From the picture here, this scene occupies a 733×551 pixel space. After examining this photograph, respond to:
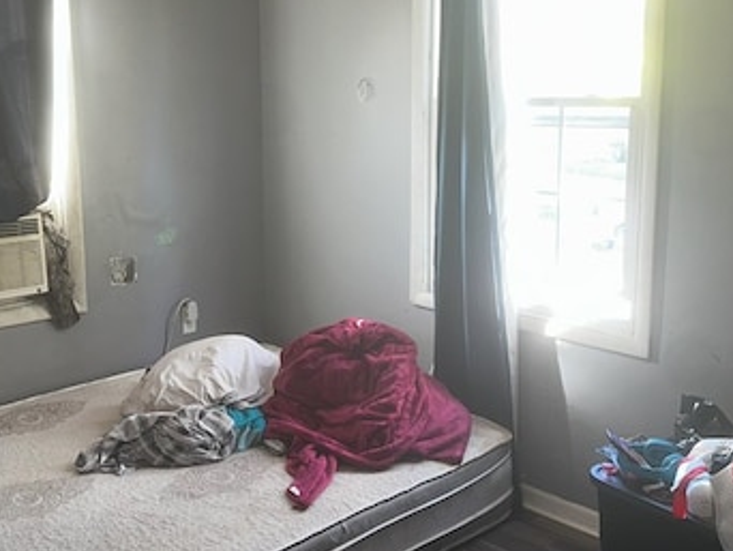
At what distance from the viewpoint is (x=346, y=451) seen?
3.01 metres

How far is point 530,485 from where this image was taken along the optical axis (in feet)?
11.2

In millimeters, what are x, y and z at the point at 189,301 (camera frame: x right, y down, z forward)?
(-754, 109, 4046)

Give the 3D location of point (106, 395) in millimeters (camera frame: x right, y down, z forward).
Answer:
(-984, 452, 3586)

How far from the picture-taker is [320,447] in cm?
303

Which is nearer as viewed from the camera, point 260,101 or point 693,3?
point 693,3

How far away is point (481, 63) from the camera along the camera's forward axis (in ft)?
10.4

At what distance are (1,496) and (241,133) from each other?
75.2 inches

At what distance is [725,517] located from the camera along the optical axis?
225 cm

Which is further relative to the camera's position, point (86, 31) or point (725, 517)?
point (86, 31)

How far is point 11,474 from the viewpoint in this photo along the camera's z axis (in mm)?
2912

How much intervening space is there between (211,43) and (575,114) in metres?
1.63

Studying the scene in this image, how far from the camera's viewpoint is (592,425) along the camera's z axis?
10.4 ft

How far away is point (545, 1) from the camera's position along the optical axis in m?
3.15

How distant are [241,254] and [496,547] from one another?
1739 mm

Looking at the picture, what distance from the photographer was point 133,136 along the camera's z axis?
3764mm

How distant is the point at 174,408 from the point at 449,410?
0.91 meters

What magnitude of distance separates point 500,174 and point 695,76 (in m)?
0.73

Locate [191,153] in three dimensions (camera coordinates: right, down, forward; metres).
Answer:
(-0.73, -0.51, 3.95)

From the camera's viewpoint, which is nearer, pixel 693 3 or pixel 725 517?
pixel 725 517

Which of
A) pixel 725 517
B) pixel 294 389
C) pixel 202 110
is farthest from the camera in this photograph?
pixel 202 110

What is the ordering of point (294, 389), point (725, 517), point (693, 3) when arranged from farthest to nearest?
point (294, 389) > point (693, 3) > point (725, 517)

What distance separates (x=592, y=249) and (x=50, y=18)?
2.10 metres
